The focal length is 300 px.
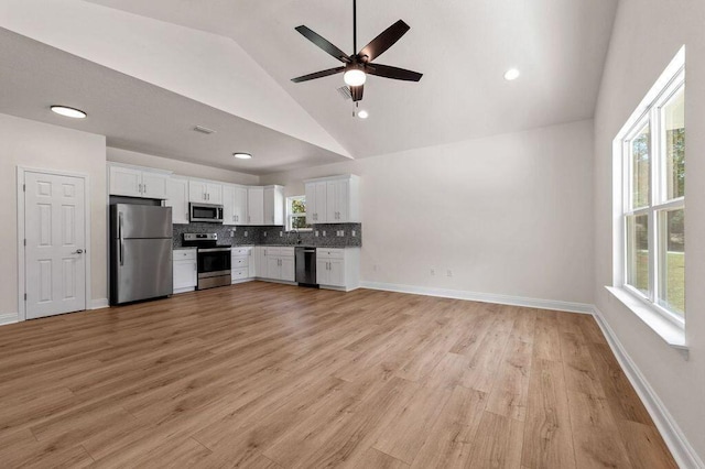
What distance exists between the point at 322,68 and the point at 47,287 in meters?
5.03

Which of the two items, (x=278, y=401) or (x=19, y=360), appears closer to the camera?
(x=278, y=401)

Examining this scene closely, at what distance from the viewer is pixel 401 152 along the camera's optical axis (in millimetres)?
5840

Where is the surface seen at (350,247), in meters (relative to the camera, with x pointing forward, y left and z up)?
(6.12, 0.03, -0.26)

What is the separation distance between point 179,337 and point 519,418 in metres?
3.38

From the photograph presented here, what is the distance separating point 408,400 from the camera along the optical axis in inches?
81.9

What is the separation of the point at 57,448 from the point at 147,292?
4.04 metres

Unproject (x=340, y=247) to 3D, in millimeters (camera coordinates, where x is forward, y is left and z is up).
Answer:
(6062, 237, -259)

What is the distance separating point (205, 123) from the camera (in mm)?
4254

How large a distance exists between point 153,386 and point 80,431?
52 cm

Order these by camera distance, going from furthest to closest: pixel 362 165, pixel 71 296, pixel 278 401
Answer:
pixel 362 165, pixel 71 296, pixel 278 401

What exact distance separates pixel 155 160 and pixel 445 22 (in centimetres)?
578

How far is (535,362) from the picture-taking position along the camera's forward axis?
267 centimetres

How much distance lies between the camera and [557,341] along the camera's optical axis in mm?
3143

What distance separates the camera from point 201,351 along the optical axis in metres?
2.96

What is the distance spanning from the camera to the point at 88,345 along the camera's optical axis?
3.15 meters

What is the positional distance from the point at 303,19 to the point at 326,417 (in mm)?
4167

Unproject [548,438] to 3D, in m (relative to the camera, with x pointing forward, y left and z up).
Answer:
(1.68, -1.11, -1.16)

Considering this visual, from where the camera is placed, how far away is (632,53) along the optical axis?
2.17m

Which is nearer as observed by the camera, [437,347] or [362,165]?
[437,347]

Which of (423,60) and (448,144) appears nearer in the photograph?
(423,60)

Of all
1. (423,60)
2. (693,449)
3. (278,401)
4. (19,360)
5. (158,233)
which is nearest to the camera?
(693,449)

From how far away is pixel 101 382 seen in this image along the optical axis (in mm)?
2363
